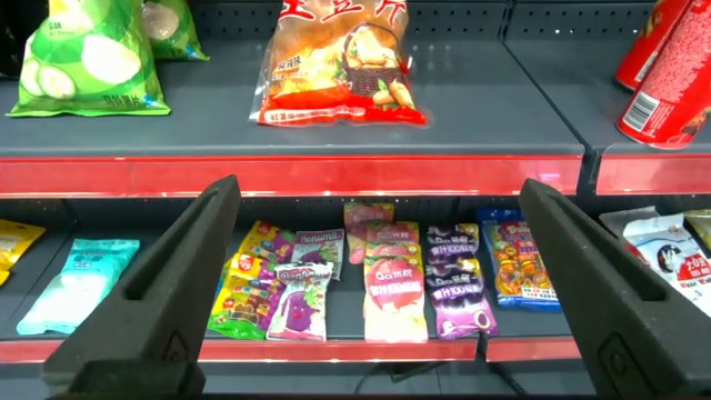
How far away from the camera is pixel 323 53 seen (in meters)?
0.37

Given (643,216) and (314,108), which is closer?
(314,108)

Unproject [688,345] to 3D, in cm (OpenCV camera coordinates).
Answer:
(6.2, 2.6, 6.8)

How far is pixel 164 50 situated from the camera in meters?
0.49

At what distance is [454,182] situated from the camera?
1.179ft

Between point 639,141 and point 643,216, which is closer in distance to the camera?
point 639,141

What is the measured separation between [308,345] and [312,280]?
0.12 metres

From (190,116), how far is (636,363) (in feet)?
1.39

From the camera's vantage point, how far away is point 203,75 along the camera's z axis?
477 mm

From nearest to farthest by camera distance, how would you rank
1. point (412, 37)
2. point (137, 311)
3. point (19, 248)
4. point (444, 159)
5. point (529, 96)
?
point (137, 311) < point (444, 159) < point (529, 96) < point (412, 37) < point (19, 248)

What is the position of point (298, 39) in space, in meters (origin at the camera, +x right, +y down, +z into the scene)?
(-0.058, -0.176, 0.386)

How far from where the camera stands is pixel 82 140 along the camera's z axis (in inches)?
14.38

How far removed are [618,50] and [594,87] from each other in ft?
0.49

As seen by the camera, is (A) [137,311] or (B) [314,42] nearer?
(A) [137,311]

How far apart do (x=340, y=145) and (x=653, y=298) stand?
29.5 cm

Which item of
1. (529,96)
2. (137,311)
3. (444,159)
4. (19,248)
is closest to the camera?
(137,311)

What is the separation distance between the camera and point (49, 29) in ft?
1.21

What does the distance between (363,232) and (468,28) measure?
1.427 ft

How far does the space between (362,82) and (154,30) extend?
299 millimetres

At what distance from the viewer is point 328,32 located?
1.244 ft

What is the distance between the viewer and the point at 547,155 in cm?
35.9

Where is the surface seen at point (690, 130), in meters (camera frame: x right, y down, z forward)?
(0.328, -0.073, 0.353)

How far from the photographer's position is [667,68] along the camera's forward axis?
0.34 metres
